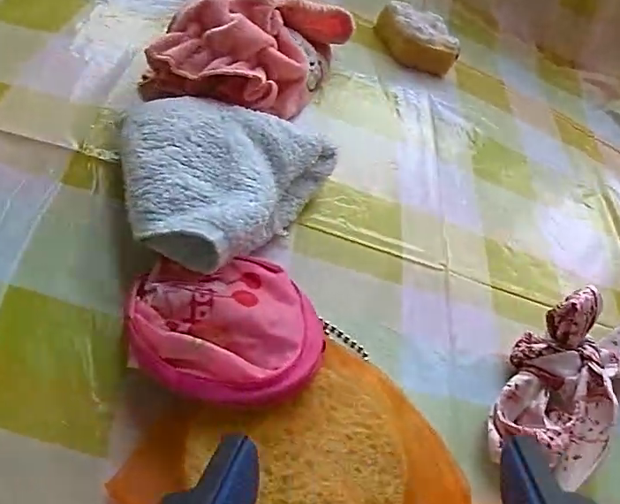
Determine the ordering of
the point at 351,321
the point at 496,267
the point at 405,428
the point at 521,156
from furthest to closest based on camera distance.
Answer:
1. the point at 521,156
2. the point at 496,267
3. the point at 351,321
4. the point at 405,428

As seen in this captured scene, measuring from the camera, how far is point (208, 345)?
0.554 feet

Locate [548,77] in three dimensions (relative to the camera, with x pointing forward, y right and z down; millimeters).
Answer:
(521, 247, -192)

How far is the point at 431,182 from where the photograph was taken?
31.9cm

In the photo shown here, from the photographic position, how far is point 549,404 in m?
0.23

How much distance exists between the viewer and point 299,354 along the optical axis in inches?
7.25

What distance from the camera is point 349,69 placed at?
367 millimetres

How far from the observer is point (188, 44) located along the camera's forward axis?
249 millimetres

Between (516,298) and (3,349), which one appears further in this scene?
(516,298)

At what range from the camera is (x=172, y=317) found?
0.18 meters

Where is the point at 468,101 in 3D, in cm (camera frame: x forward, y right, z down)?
(40.9, 12.2, -12.1)

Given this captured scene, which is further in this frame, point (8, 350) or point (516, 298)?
point (516, 298)

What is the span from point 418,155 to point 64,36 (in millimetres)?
230

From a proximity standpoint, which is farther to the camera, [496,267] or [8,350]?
[496,267]

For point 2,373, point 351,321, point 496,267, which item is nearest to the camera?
point 2,373

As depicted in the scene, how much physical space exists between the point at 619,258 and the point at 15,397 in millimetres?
389

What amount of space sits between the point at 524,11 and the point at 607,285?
34.5 cm

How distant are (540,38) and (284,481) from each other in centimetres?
54.9

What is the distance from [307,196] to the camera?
0.855ft

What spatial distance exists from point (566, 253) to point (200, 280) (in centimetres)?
25.2

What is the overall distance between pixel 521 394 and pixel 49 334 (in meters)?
0.20

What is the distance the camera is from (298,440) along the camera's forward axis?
0.18 meters

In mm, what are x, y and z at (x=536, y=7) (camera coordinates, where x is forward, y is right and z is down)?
(520, 237, -275)
